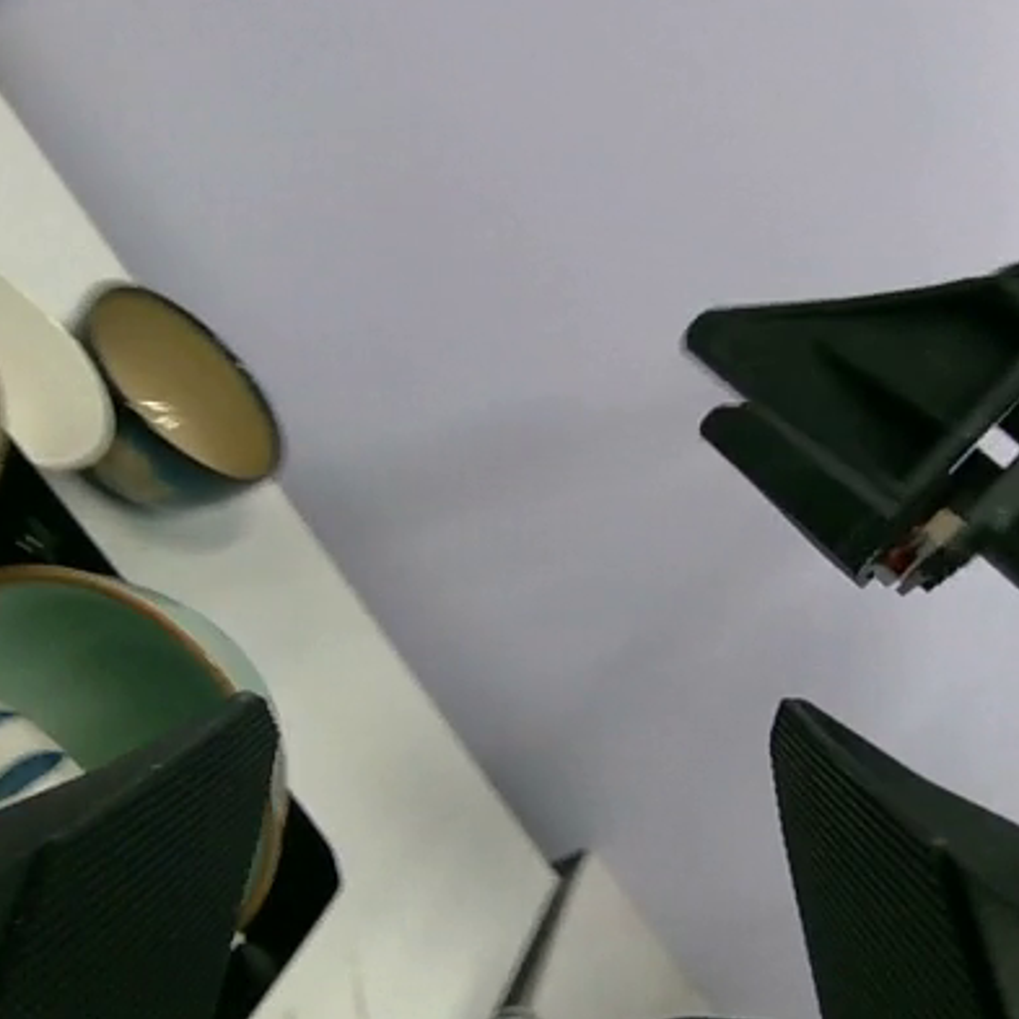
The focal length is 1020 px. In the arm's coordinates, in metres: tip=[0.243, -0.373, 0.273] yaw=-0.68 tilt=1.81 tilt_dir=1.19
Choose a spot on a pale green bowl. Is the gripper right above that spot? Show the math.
Pale green bowl: at (110, 665)
Where the gripper would land: left of the image
Gap right in the image ≈ -0.026 m (as if seen from straight overhead; perspective puts the point's pixel right of the landing spot)
Gap up in the image ≈ 0.110 m
Image right, in the arm's axes = (cos(yaw), sin(yaw)) = (cos(-0.68), sin(-0.68)) = (0.778, -0.629)
Image up, in the arm's axes = (-sin(yaw), cos(yaw)) = (0.629, 0.778)
Move = gap right * image right + gap up * image up = -0.026 * (0.778, -0.629) + 0.110 * (0.629, 0.778) = (0.049, 0.102) m
Target = tip + move = (0.243, -0.373) + (0.049, 0.102) = (0.292, -0.271) m
Distance to move = sqrt(0.049^2 + 0.102^2) = 0.113 m
Lined up (within 0.02 m)? 0.113 >= 0.02, so no
